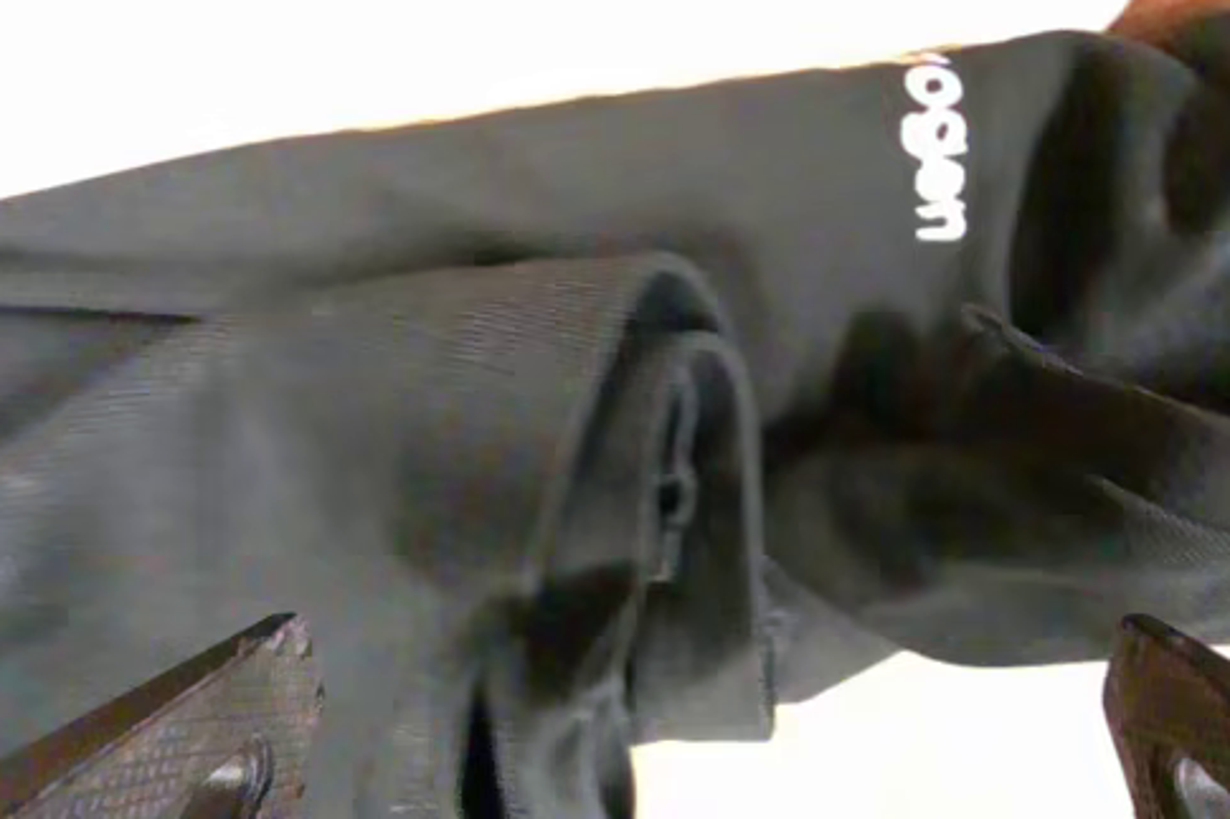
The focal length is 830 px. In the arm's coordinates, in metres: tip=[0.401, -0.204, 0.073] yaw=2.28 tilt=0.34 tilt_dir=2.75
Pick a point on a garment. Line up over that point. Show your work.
Garment: at (533, 389)
Spot straight below the gripper: (629, 479)
Error right in the picture ≈ -0.015 m
Error up in the picture ≈ 0.015 m
Picture right, in the arm's axes = (cos(yaw), sin(yaw)) = (cos(2.28), sin(2.28)) = (-0.651, 0.759)
Picture up, in the arm's axes = (-sin(yaw), cos(yaw)) = (-0.759, -0.651)
Move = error right × picture right + error up × picture up = -0.015 × (-0.651, 0.759) + 0.015 × (-0.759, -0.651) = (-0.002, -0.021) m
Goal = tip + move = (0.401, -0.204) + (-0.002, -0.021) = (0.399, -0.225) m
Distance to move = √((-0.002)² + (-0.021)²) = 0.021 m
Lined up before the move (within 0.02 m)? 0.021 ≥ 0.02, so no
